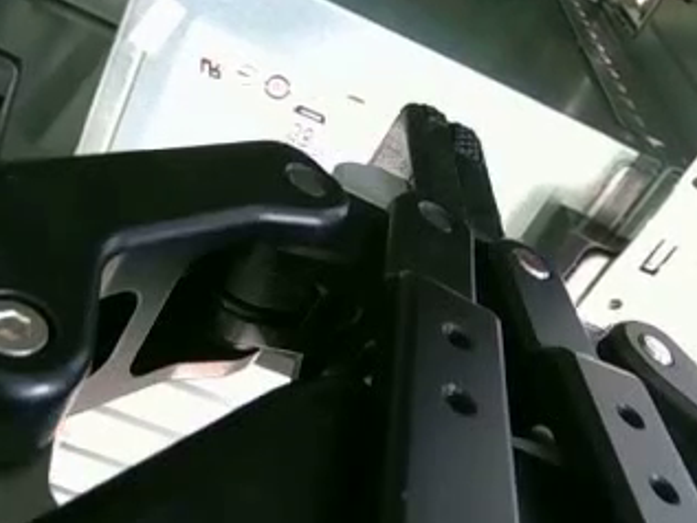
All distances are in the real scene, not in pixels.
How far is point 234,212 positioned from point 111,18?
28.9 cm

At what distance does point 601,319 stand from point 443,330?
5.96 inches

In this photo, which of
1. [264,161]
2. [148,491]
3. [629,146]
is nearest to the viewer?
[148,491]

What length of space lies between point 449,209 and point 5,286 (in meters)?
0.068

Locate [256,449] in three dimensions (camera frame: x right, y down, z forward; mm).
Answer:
(-8, 17, 78)

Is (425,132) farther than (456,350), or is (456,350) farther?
(425,132)

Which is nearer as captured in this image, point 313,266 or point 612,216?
point 313,266

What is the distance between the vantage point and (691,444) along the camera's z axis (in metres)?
0.105

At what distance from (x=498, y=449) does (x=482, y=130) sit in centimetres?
15.0

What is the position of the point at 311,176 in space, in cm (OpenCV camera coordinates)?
(-0.5, -1.1, 11.5)

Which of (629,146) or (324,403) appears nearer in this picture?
(324,403)

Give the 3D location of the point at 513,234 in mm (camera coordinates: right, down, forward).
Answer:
(45, -8, 236)

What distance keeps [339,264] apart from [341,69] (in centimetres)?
11.0

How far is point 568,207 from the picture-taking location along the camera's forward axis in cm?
23.0

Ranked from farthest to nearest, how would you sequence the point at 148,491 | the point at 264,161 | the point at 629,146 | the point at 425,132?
1. the point at 629,146
2. the point at 425,132
3. the point at 264,161
4. the point at 148,491

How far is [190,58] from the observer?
212mm

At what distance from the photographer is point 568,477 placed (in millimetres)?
90

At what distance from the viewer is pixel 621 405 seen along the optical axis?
94 millimetres

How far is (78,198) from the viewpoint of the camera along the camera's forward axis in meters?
0.092

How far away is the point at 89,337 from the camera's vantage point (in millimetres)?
77

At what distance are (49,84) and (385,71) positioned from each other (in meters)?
0.152

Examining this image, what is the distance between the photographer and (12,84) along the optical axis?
22.1 cm

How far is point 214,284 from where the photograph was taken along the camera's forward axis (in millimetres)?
108
